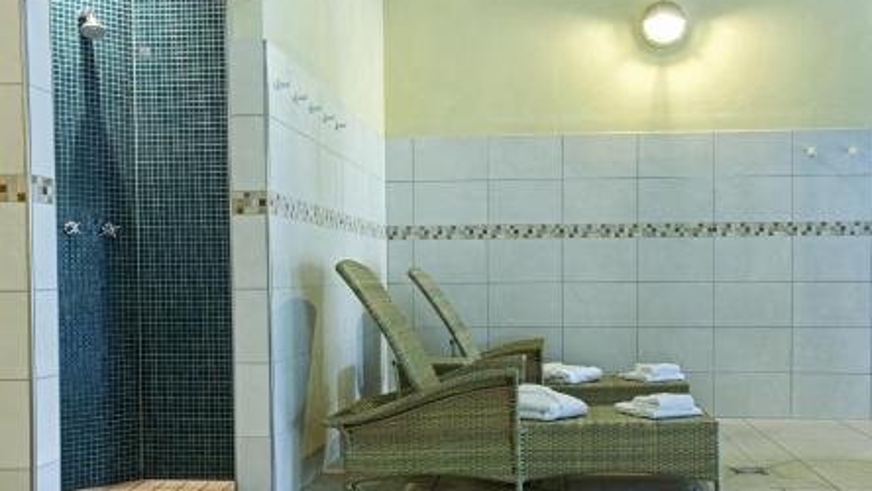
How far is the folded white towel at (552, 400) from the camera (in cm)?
377.3
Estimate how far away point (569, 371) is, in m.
4.797
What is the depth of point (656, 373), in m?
4.781
